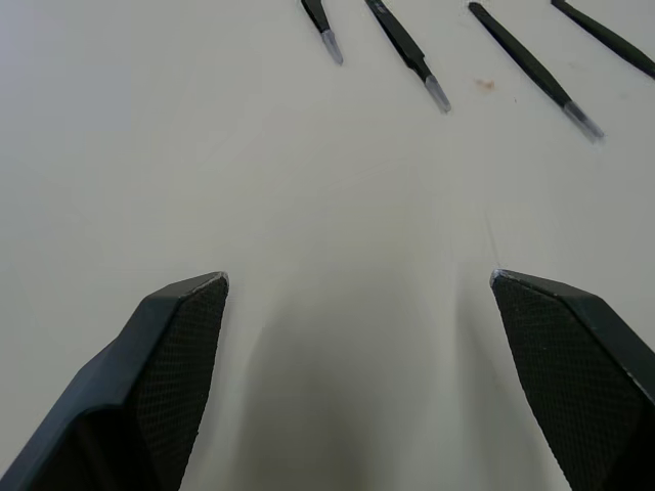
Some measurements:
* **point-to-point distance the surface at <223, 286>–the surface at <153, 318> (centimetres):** 2.5
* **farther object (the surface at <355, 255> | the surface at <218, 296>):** surface at <355, 255>
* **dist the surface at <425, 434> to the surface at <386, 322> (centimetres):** 3.0
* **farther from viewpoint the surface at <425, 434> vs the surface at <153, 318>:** surface at <425, 434>
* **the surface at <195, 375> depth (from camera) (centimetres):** 7.9
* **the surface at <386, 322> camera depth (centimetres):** 11.3
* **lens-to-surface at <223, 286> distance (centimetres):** 9.2
